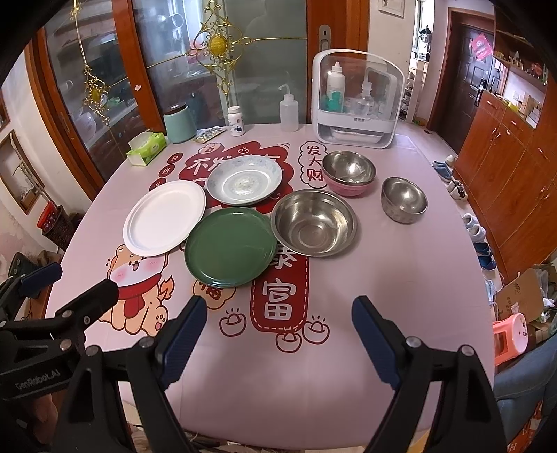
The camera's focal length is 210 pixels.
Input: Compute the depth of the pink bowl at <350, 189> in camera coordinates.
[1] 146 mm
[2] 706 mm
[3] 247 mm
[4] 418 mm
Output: [4]
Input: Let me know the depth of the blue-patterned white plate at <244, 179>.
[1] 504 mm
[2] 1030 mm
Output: [1]
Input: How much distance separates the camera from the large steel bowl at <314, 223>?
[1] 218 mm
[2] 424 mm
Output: [2]
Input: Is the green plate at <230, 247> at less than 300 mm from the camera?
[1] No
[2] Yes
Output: [1]
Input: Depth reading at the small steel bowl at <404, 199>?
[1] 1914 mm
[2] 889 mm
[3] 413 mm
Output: [3]
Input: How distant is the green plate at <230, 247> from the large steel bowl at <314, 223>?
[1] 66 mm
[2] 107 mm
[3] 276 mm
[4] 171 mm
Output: [4]
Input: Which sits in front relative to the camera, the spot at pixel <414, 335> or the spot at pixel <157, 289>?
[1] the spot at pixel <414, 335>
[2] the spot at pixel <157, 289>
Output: [1]
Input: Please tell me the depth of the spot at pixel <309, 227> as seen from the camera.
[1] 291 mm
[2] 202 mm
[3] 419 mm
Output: [3]
